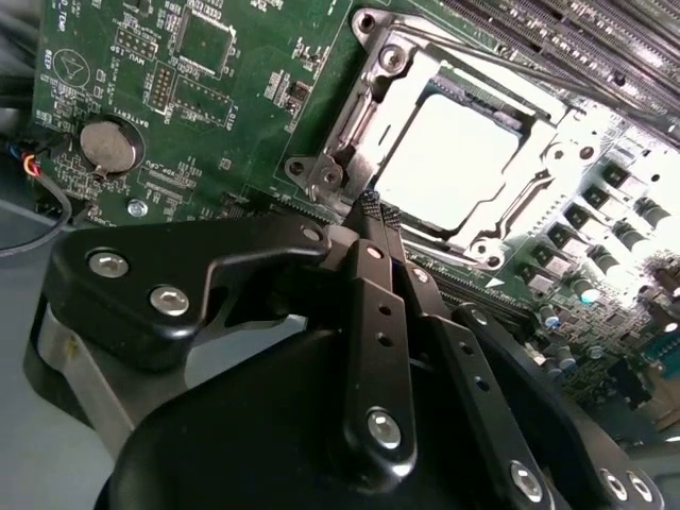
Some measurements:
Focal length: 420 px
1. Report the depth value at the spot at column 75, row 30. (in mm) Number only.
139
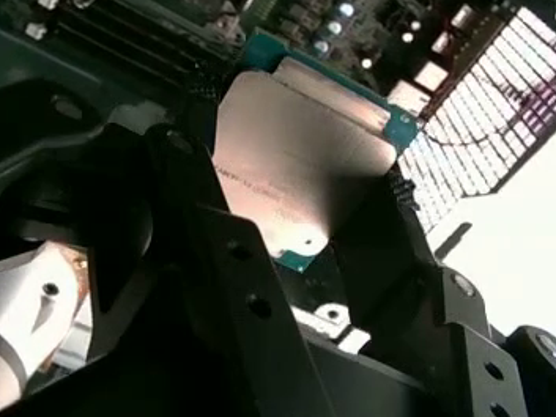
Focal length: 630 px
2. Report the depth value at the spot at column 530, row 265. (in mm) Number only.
522
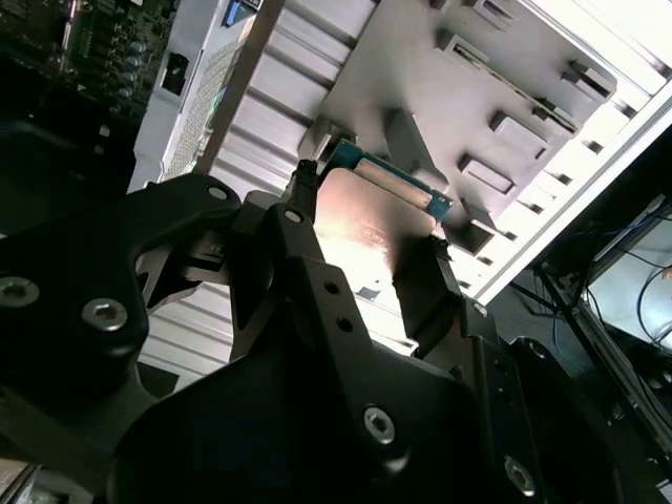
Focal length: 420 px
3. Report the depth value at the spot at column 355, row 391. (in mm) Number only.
66
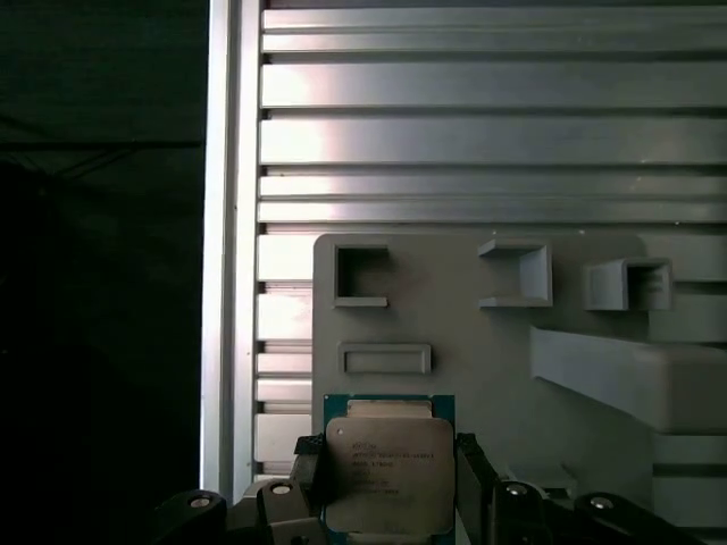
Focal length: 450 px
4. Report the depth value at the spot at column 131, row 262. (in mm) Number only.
1164
